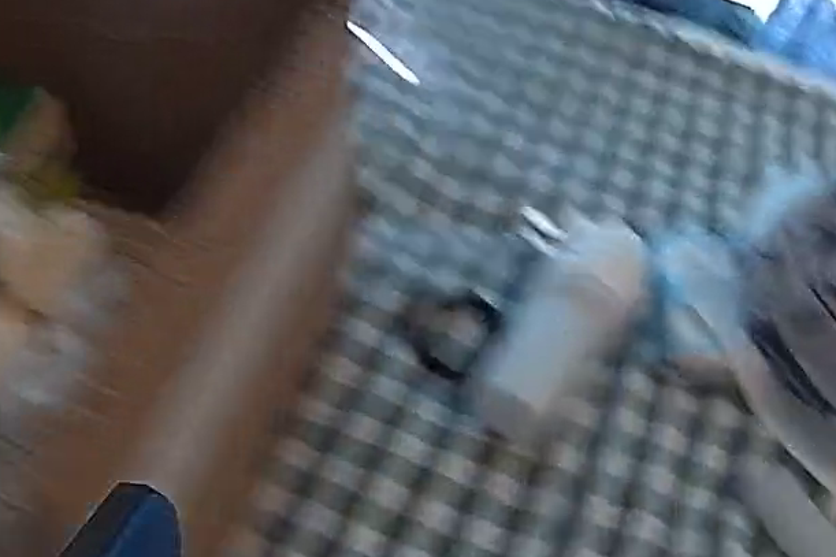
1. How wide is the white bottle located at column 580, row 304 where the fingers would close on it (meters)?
0.040 m
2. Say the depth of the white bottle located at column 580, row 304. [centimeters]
32.2 cm
